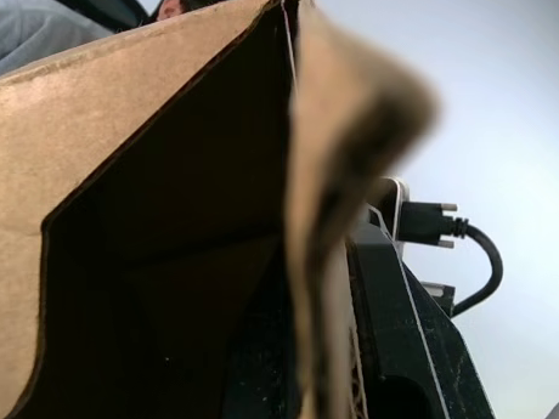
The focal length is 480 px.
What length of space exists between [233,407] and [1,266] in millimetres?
33

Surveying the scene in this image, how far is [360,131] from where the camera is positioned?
7.8 cm

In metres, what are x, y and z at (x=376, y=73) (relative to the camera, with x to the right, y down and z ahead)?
(0.017, -0.024, 0.083)

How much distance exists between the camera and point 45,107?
0.061m

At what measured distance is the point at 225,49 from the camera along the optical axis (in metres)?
0.064

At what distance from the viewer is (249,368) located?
65 mm

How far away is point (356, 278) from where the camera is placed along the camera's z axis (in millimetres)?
76

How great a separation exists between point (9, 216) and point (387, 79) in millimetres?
61

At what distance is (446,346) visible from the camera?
0.216 ft

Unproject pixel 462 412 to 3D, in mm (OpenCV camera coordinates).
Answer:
(23, 25, 60)

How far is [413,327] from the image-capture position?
0.067 m

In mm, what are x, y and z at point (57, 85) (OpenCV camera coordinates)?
(-29, -16, 61)

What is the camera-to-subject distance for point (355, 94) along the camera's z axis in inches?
3.20

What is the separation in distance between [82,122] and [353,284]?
46 mm

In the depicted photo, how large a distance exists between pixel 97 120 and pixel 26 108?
1.1 centimetres

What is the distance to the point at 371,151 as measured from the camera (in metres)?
0.077
